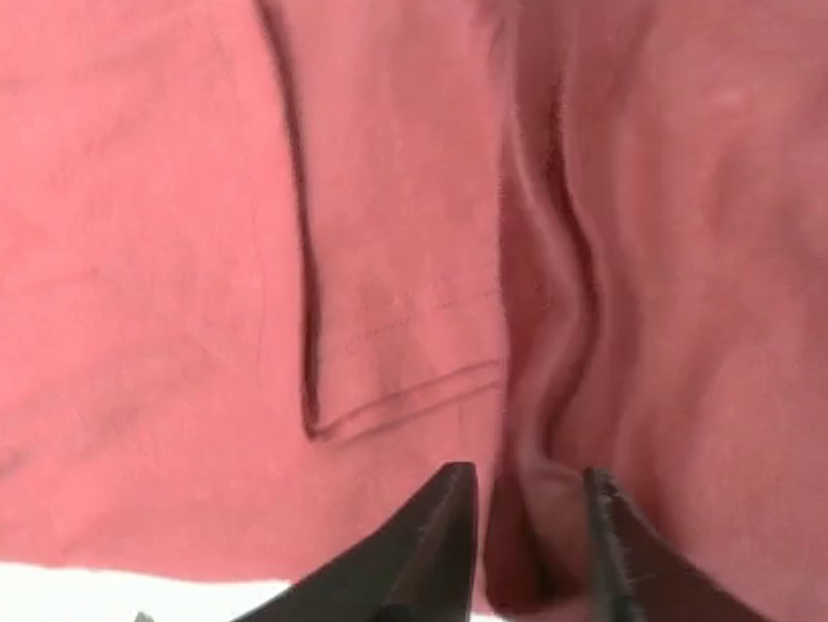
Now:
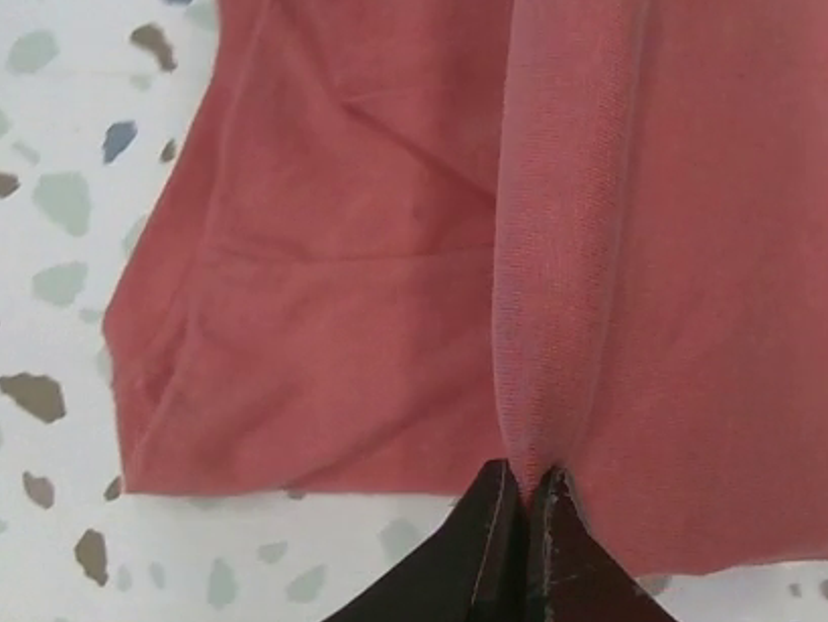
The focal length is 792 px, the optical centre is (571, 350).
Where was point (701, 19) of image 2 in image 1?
out of view
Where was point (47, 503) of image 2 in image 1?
out of view
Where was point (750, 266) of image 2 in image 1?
out of view
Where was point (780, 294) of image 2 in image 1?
out of view
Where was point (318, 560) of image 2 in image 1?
out of view
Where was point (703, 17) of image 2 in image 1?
out of view
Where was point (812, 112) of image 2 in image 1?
out of view
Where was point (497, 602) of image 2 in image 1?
on the gripper
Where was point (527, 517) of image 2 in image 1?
on the gripper
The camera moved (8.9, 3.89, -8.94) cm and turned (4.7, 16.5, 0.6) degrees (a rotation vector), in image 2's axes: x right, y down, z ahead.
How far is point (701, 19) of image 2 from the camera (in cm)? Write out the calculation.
Match in image 1: out of view, so can't triangulate
Estimated depth ≈ 24.6 cm
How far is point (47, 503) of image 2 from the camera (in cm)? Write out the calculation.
Match in image 1: out of view, so can't triangulate
Estimated depth ≈ 26.6 cm
